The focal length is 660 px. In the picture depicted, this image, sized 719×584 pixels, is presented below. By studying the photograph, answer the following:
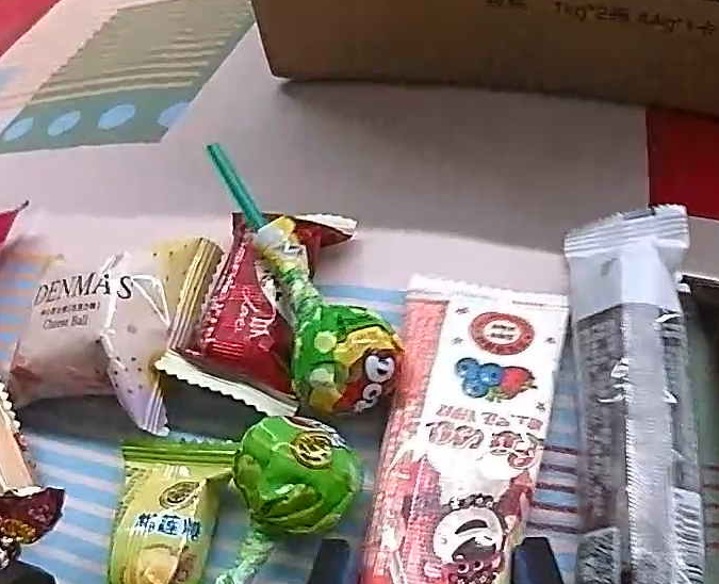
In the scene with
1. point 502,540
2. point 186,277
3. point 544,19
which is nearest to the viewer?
point 502,540

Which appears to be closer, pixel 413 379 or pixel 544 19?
pixel 413 379

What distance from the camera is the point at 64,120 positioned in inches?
10.43

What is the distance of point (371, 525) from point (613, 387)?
5.6 centimetres

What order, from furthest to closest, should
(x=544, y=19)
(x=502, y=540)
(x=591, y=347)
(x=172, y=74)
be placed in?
1. (x=172, y=74)
2. (x=544, y=19)
3. (x=591, y=347)
4. (x=502, y=540)

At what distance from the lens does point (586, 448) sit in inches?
4.94

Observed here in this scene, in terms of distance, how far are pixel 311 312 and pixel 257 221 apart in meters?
0.040

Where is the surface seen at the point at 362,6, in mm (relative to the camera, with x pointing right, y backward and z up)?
(-1, -205, 95)

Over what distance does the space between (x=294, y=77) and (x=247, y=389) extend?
0.453 feet

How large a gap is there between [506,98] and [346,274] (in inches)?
3.58

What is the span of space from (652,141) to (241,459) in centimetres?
15.8

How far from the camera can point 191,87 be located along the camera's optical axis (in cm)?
25.7

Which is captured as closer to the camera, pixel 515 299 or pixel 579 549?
pixel 579 549

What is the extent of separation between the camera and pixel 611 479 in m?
0.115

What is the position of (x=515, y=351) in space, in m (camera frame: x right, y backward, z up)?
(0.034, -0.140, -0.013)

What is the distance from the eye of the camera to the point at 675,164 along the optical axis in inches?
7.27

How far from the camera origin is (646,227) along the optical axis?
150 mm

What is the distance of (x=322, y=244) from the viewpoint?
0.580ft

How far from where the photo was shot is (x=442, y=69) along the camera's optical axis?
0.713 feet

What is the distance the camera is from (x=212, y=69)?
265 mm

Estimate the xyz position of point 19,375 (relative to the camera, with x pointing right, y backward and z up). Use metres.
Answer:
(-0.089, -0.154, -0.019)

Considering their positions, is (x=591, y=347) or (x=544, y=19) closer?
(x=591, y=347)

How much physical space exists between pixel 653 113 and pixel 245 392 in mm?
160
